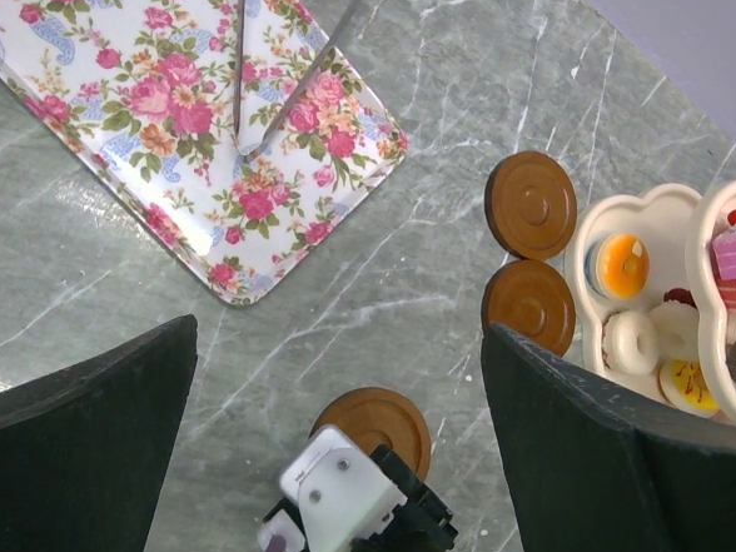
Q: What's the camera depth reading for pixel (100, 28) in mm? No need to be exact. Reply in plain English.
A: The z-distance from the camera to pixel (100, 28) is 346 mm.
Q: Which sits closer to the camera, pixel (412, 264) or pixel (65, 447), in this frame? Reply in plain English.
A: Between pixel (65, 447) and pixel (412, 264), the nearer to the camera turns out to be pixel (65, 447).
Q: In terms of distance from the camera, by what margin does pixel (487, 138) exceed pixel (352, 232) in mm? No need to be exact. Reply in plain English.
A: Pixel (487, 138) sits deeper in the scene than pixel (352, 232), by 65 mm.
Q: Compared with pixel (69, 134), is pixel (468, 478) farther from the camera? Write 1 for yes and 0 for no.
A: 1
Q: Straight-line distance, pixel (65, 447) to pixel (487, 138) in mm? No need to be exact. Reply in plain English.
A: A straight line from pixel (65, 447) to pixel (487, 138) would be 467 mm long.
